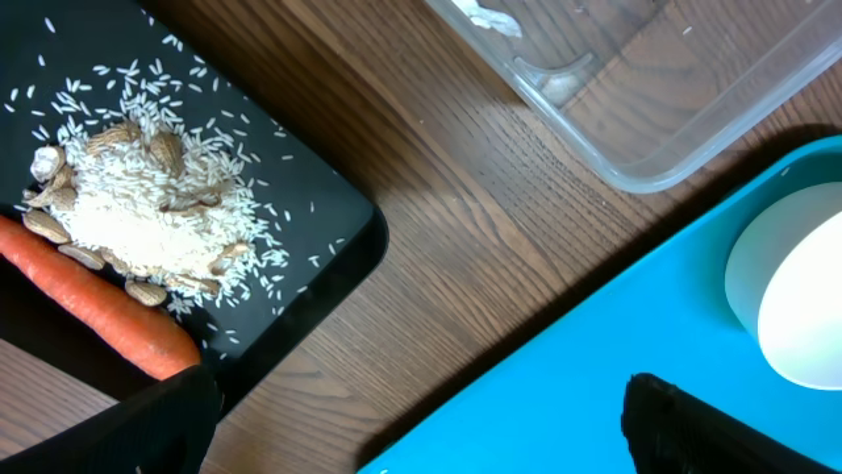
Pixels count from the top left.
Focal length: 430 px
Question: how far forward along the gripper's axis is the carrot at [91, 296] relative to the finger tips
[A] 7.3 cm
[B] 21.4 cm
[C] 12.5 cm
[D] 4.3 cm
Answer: C

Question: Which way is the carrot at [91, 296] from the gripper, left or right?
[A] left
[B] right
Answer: A

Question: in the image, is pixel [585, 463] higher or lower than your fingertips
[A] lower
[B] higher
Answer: A

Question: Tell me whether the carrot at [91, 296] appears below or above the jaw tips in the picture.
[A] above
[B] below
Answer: A

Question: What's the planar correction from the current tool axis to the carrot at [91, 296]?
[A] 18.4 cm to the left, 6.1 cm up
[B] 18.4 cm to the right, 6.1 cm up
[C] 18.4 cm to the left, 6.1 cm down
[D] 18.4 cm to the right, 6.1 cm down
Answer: C

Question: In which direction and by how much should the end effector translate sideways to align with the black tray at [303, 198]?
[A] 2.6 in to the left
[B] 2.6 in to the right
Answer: A

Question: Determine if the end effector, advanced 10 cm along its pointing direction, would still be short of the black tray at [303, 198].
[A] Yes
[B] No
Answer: A

